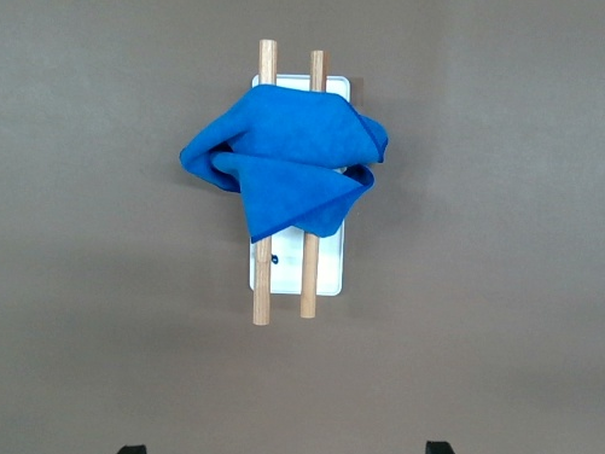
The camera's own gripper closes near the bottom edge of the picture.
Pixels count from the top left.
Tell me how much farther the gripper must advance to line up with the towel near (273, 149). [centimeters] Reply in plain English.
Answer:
The remaining forward travel before the fingers are even with the towel near (273, 149) is 23 centimeters.
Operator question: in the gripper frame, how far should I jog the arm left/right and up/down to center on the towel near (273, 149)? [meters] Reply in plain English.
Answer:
To line the gripper up with the towel near (273, 149) in its own frame, it should move 0.03 meters to the left and 0.14 meters up.
